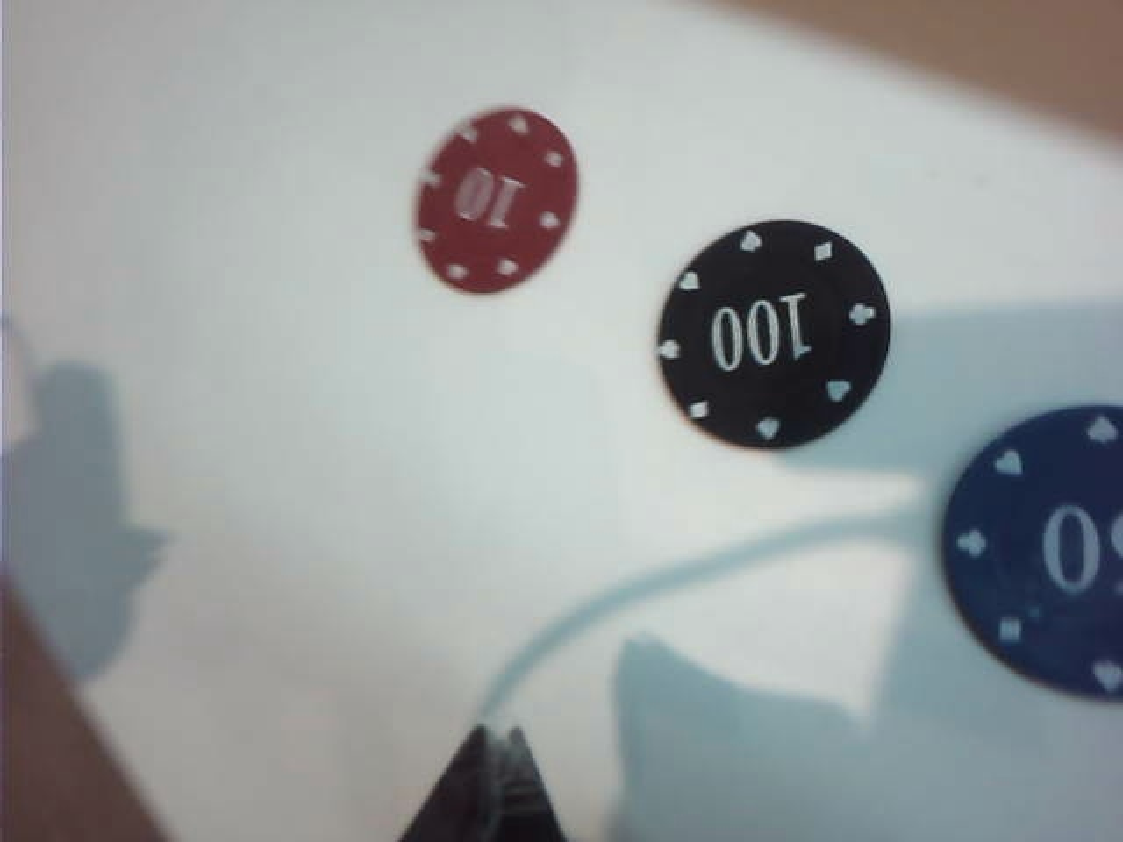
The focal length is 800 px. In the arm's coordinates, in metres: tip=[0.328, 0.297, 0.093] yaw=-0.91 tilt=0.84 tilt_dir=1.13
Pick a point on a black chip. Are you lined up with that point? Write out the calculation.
Black chip: pixel (772, 335)
Spot straight below the gripper: (641, 680)
Error right in the image ~ 0.024 m
Error up in the image ~ 0.057 m
Image right, in the arm's axes = (cos(yaw), sin(yaw)) = (cos(-0.91), sin(-0.91)) = (0.614, -0.790)
Image up, in the arm's axes = (-sin(yaw), cos(yaw)) = (0.790, 0.614)
Move = error right * image right + error up * image up = 0.024 * (0.614, -0.790) + 0.057 * (0.790, 0.614) = (0.060, 0.016) m
Goal = tip + move = (0.328, 0.297) + (0.060, 0.016) = (0.388, 0.313) m
Distance to move = sqrt(0.060**2 + 0.016**2) = 0.062 m
Lined up (within 0.02 m)? 0.062 >= 0.02, so no
